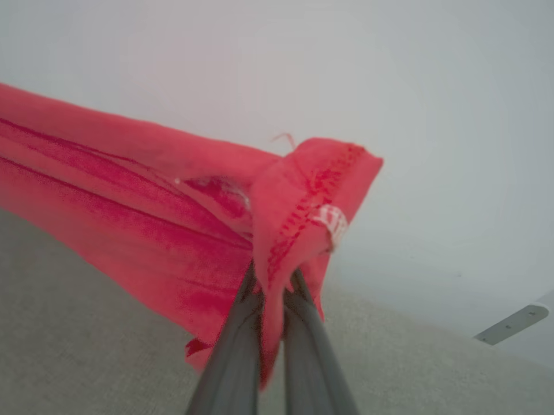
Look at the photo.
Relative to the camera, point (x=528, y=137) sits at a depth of 0.28 metres.
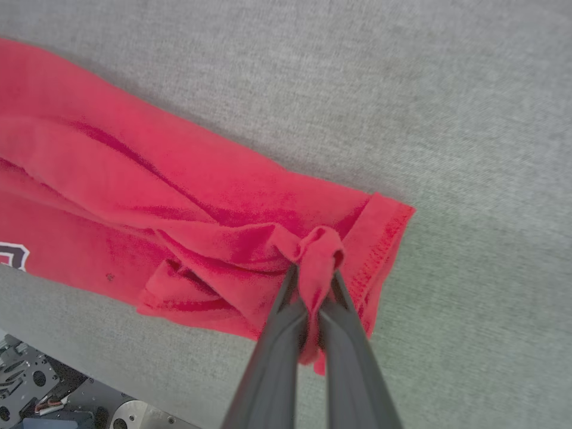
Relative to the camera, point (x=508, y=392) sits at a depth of 0.13 metres.
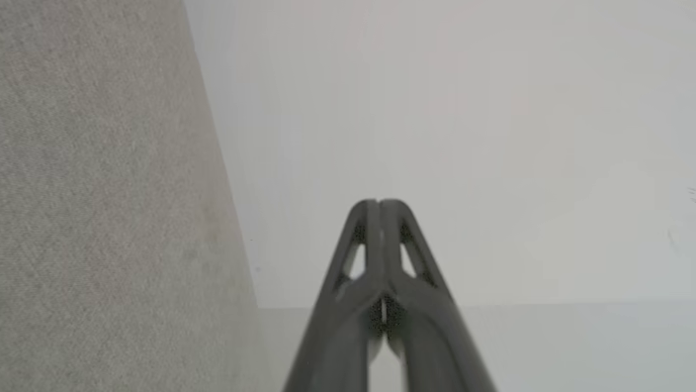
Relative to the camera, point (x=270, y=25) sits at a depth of 0.56 metres.
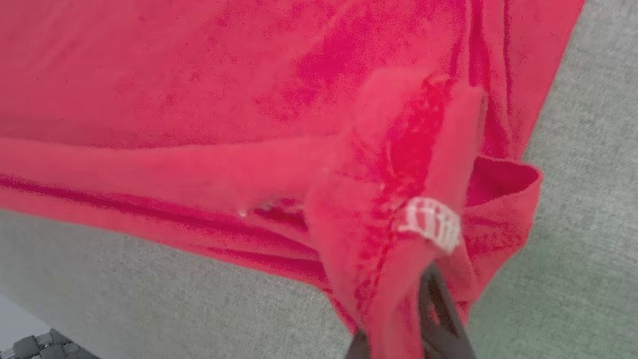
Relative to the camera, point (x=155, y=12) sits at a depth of 0.20 metres.
